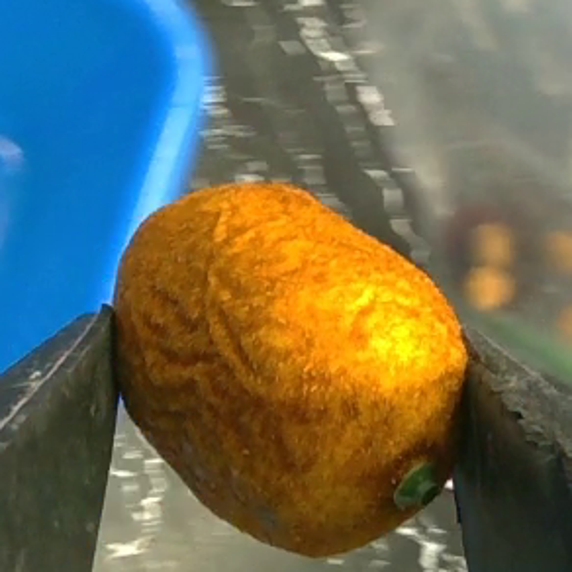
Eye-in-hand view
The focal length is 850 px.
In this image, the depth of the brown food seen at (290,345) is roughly 11.1 centimetres.
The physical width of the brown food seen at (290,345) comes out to 6.0 centimetres.
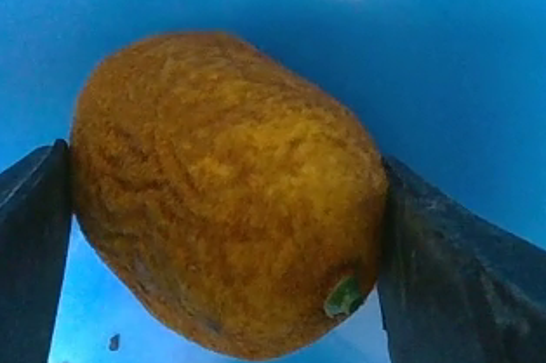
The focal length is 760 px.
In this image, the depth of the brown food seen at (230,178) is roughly 11.7 centimetres.
